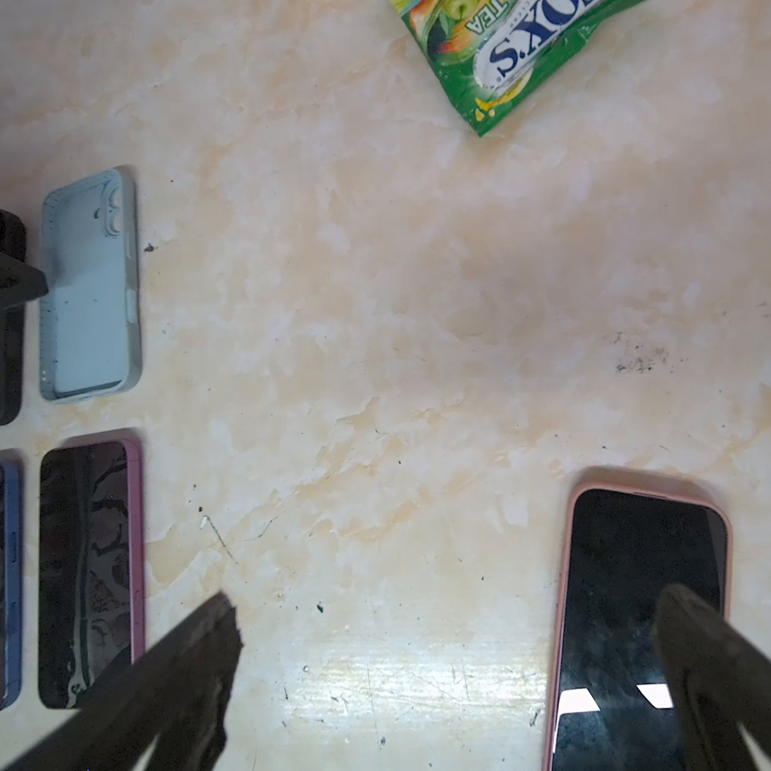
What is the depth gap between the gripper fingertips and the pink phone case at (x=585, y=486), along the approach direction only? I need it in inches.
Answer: 4.2in
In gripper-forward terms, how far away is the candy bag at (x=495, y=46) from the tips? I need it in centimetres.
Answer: 24.0cm
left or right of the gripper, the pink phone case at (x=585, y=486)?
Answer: right
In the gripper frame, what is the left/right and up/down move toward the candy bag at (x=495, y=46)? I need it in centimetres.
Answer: right: 3.3cm; up: 13.0cm
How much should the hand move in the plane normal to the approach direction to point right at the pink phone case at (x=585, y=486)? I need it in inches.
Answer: right: 2.9in; down: 2.4in
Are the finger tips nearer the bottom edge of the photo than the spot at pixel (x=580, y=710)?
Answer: no
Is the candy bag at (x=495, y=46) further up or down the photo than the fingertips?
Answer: up
